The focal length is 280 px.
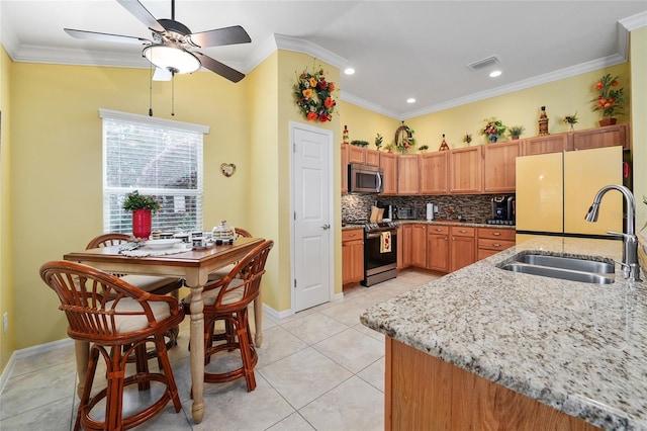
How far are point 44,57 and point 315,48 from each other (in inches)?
99.3

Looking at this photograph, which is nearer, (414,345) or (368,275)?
(414,345)

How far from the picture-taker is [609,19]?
8.95 ft

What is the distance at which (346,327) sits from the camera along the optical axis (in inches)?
110

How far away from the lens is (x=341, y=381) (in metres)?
1.96

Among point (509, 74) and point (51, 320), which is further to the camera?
point (509, 74)

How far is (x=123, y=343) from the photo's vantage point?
1.40 metres

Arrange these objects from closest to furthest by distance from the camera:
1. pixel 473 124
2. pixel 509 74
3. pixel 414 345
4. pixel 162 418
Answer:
pixel 414 345 → pixel 162 418 → pixel 509 74 → pixel 473 124

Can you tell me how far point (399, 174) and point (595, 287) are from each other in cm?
419

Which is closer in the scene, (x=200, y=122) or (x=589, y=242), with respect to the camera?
(x=589, y=242)

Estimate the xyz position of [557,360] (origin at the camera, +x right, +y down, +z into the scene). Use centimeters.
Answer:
(49, 31, 58)

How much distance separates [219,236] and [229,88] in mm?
2139

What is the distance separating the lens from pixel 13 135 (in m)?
2.32

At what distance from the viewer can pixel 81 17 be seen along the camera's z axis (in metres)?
2.26

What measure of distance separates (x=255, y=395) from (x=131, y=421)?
68 cm

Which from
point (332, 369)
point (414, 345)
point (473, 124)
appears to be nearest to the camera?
point (414, 345)

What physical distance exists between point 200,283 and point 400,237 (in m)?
3.69

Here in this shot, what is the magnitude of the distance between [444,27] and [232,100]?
249 cm

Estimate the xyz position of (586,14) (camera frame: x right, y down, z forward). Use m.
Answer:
(2.53, -1.93, 2.66)

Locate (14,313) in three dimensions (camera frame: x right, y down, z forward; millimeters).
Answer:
(-2585, 817, 2320)

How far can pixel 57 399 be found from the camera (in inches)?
71.6

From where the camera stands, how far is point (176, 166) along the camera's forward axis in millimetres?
3092

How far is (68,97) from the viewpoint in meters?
2.53
